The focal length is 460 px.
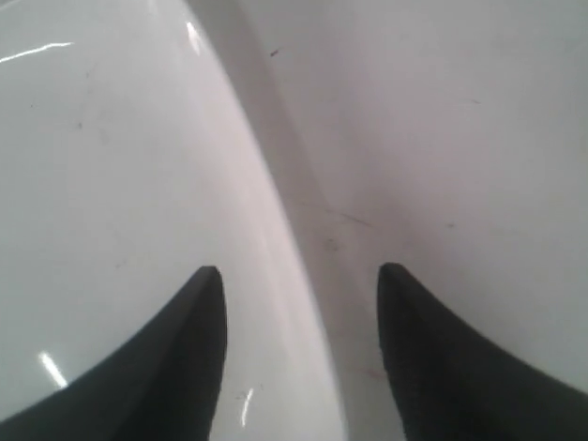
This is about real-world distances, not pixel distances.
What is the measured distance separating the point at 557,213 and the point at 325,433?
12.5cm

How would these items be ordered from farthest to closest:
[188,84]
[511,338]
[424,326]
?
[188,84]
[511,338]
[424,326]

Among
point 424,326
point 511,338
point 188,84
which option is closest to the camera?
point 424,326

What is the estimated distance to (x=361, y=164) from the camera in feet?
0.65

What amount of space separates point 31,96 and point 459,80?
0.20 meters

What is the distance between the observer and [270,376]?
18.5cm

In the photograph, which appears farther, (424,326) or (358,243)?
(358,243)

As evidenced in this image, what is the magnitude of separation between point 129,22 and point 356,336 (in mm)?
178

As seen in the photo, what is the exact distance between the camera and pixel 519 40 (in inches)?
7.93

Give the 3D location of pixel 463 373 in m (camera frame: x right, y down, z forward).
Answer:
(0.028, 0.025, 0.079)

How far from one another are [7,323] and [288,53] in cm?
16.9

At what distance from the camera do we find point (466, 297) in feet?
0.61

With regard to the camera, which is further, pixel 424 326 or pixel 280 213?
pixel 280 213

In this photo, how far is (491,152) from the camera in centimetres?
19.4

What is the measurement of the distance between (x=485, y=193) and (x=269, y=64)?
11.0 cm

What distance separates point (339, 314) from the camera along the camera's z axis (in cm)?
18.8

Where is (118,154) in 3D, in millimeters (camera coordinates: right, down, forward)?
(-79, -30, 209)

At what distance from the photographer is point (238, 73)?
0.21m

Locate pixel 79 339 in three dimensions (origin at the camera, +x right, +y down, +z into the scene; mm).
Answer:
(-89, 49, 195)

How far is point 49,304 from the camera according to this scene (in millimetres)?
199

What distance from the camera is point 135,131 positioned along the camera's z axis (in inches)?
8.25

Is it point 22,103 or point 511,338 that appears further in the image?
point 22,103

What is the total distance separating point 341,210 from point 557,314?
0.09 meters
